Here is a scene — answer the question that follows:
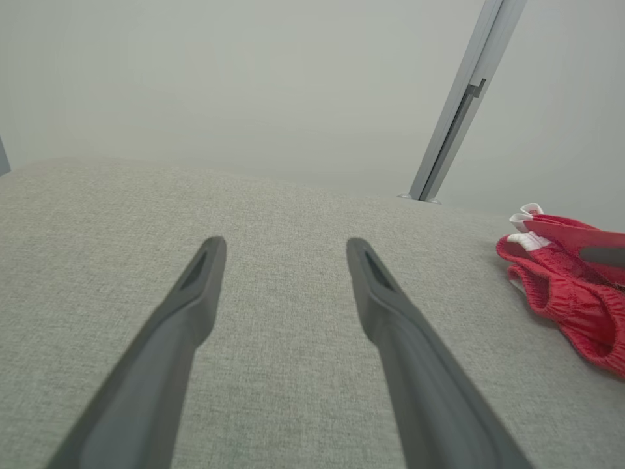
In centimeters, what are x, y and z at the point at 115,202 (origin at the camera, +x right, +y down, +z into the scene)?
(-19.7, -3.2, 30.7)

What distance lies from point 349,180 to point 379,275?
26.49 inches

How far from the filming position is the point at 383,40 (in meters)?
0.584

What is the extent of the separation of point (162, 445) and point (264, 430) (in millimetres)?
119

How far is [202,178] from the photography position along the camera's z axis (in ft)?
1.287

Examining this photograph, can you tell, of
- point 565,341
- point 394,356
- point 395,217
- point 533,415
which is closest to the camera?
point 394,356

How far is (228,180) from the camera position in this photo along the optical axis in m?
0.396

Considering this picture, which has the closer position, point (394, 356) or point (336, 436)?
point (394, 356)

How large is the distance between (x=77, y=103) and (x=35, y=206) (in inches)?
20.06

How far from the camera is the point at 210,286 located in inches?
3.33

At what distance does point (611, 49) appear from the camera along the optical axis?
0.587 m

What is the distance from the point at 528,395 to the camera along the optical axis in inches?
8.15

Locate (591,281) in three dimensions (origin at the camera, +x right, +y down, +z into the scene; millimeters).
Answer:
(222, 38, 260)

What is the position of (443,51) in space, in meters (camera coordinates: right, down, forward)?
(0.246, -0.344, 0.595)

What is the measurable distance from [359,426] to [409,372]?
0.431 ft

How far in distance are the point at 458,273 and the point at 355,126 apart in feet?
1.519

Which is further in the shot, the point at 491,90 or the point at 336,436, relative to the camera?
the point at 491,90

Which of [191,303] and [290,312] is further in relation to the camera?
[290,312]

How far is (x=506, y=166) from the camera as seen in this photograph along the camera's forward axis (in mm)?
726

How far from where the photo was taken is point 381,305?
0.077 metres

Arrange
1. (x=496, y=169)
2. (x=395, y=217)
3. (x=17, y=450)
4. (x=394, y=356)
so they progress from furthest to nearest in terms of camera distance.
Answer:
(x=496, y=169) > (x=395, y=217) > (x=17, y=450) > (x=394, y=356)

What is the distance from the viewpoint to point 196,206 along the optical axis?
12.81 inches

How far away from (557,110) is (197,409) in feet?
2.694
